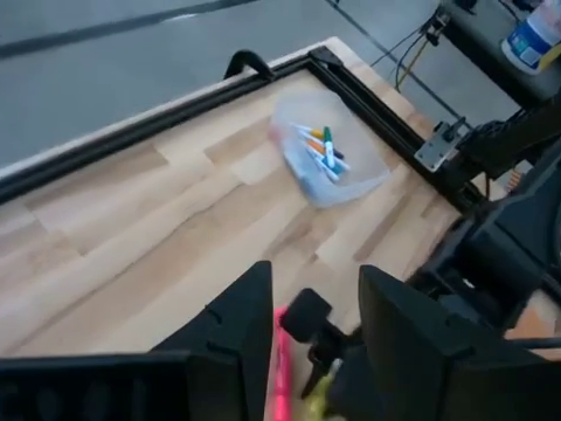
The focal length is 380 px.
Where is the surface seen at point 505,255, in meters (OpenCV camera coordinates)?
(0.178, 0.036, 0.294)

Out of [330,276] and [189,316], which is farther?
[330,276]

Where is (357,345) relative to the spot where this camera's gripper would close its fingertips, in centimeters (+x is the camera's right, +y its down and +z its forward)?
(6.1, 10.9, 24.9)

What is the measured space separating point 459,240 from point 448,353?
0.915ft

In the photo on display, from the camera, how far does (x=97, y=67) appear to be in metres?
1.655

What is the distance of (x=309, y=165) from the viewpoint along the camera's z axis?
57.3 cm

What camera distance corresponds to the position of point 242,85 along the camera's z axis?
2.108ft

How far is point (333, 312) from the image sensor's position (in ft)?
1.627

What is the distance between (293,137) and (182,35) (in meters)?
1.684

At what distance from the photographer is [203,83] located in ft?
6.122

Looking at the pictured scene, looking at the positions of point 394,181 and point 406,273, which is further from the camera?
point 394,181

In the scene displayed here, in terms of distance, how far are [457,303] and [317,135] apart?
1.372 feet

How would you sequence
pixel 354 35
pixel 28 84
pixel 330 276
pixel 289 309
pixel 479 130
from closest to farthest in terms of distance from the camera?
1. pixel 289 309
2. pixel 330 276
3. pixel 479 130
4. pixel 28 84
5. pixel 354 35

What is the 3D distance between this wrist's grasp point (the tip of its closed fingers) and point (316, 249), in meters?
0.432

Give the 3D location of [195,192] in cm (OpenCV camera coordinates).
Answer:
(-11.3, -2.4, 50.9)

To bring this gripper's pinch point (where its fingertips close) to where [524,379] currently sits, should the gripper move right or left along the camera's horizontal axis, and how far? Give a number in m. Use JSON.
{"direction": "right", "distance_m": 0.017}

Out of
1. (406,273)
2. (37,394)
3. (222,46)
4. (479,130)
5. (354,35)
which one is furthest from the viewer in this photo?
(354,35)

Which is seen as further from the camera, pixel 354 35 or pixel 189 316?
pixel 354 35

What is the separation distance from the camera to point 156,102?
1679mm

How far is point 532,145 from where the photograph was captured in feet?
1.753

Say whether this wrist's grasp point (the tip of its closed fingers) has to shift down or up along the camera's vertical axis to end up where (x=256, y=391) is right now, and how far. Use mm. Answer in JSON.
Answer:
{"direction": "down", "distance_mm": 18}

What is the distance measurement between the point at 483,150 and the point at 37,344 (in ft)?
2.197

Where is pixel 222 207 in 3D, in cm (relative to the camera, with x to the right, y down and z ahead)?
(-7.8, -0.4, 51.4)

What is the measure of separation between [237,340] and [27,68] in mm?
1858

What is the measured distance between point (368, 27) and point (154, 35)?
1669 mm

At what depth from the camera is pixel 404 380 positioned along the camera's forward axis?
2.97 inches

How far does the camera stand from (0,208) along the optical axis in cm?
40.1
